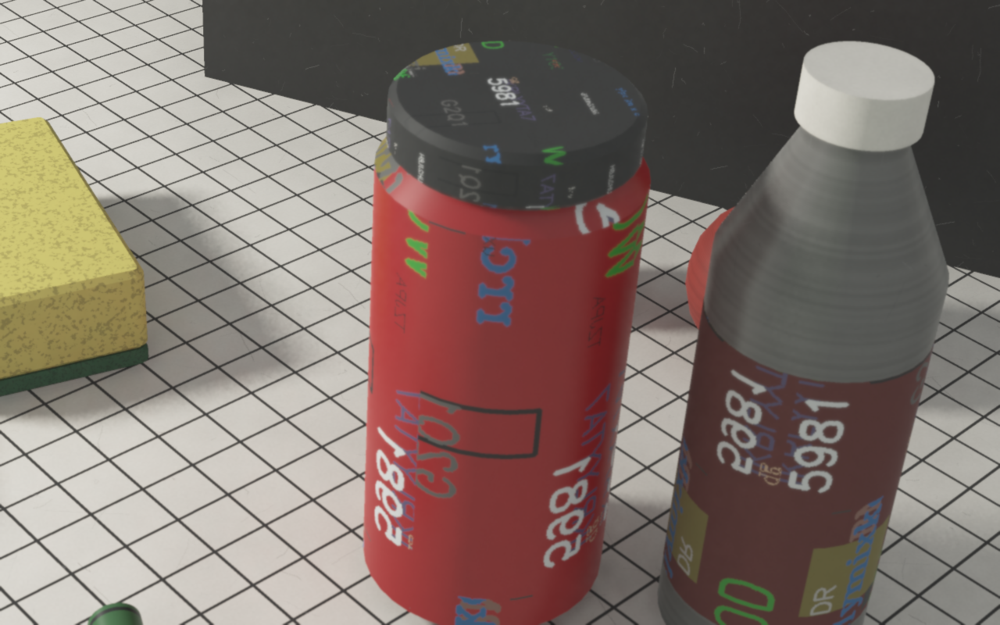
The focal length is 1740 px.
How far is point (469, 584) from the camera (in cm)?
46.0
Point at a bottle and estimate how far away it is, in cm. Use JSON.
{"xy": [809, 358], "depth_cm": 41.1}
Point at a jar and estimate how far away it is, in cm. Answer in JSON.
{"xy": [499, 327], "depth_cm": 41.3}
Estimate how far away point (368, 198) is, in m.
0.667
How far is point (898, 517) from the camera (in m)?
0.530
